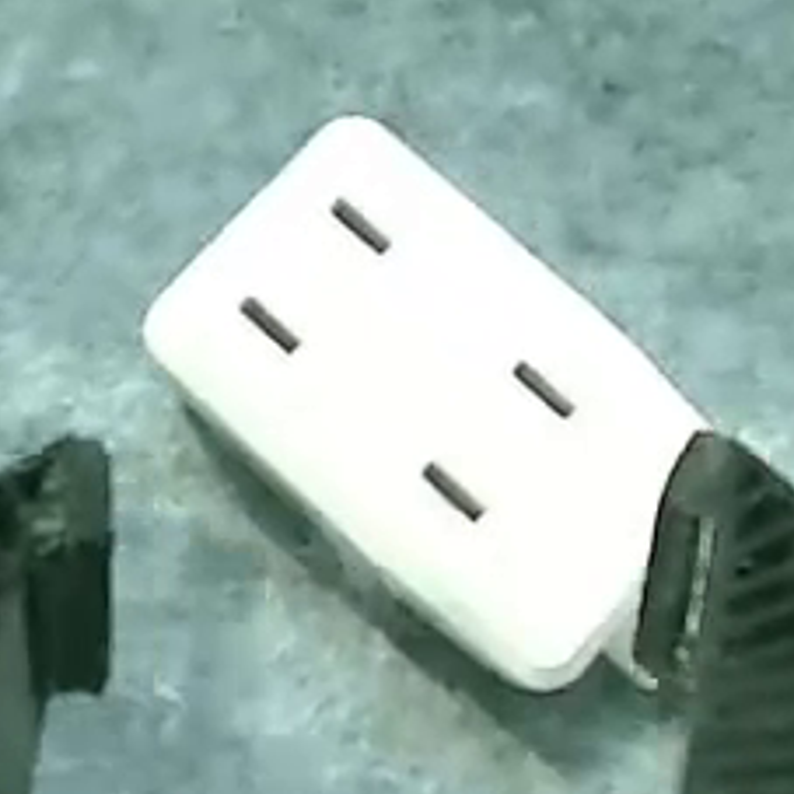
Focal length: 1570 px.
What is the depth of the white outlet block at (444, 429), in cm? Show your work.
Actual size ≈ 3.0 cm
Edge pixels: (344, 541), (571, 289)
Size in the image = √((571 - 344)² + (541 - 289)²) = 339 px
Depth = focal length · actual size / size in the image = 1570 · 3.0 / 339 = 13.9 cm
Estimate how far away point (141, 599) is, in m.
0.155
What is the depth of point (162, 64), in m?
0.171
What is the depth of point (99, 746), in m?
0.151
